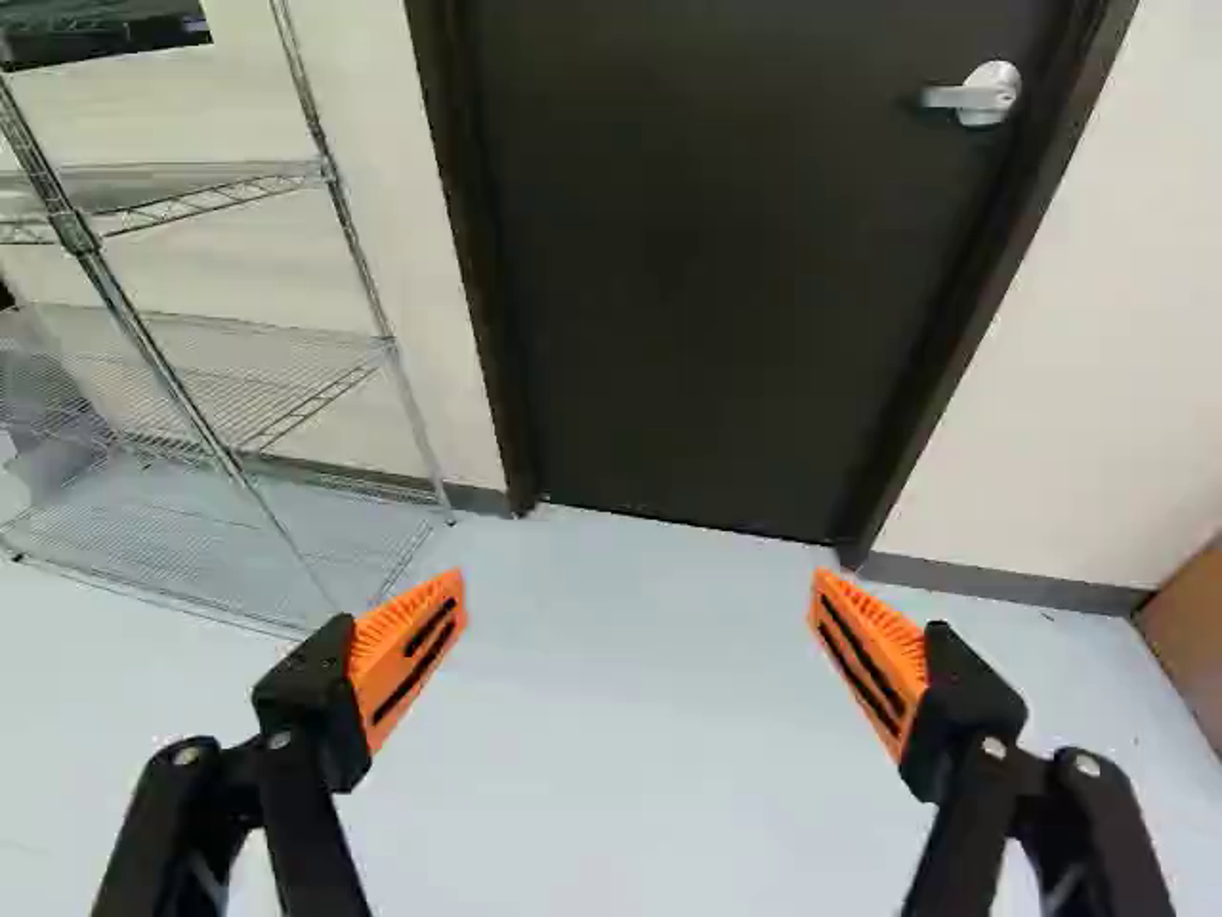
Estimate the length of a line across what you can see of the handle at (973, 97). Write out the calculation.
True span ≈ 7.5 cm
Edges: (965, 78), (985, 126)
Span in the image = √((985 - 965)² + (126 - 78)²) = 52 px
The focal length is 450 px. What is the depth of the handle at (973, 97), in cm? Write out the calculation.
Distance from the camera = focal length × true span / span in the image = 450 × 7.5 / 52 = 64.9 cm
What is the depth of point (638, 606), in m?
1.164
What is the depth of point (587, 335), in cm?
104.5
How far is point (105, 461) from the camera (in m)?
1.497
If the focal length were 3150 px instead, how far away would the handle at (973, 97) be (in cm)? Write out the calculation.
Distance from the camera = focal length × true span / span in the image = 3150 × 7.5 / 52 = 454.3 cm
